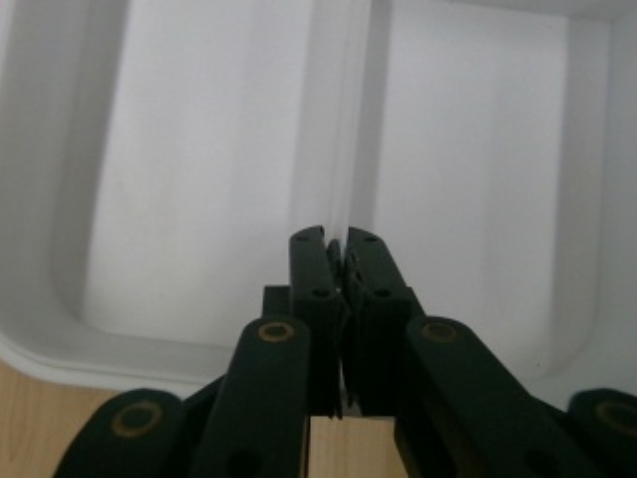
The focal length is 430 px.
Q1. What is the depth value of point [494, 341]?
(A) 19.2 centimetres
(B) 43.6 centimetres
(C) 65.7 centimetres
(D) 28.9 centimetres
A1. A

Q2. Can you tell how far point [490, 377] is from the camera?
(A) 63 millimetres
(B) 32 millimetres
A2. A

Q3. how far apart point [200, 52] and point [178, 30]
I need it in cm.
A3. 1.4 centimetres

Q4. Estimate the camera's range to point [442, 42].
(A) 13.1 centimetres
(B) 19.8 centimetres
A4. B

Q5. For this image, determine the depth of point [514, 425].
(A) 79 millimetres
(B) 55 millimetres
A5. B

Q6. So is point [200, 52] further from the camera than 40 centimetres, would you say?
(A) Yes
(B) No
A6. B

